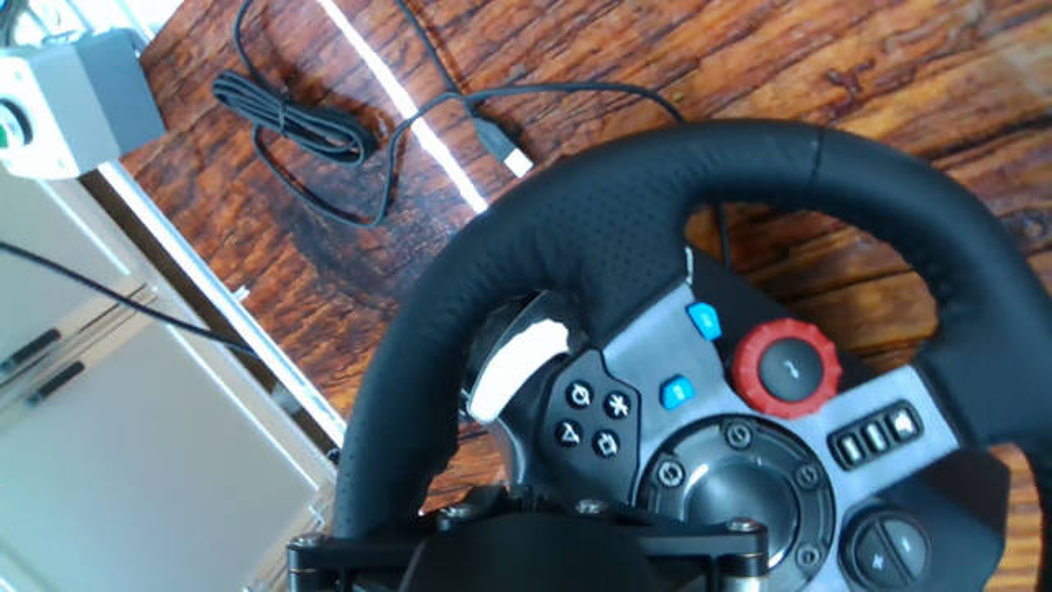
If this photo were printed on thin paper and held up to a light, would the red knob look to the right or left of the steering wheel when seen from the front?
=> right
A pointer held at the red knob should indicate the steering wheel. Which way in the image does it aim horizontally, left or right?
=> left
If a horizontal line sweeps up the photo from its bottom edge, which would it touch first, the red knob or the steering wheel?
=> the red knob
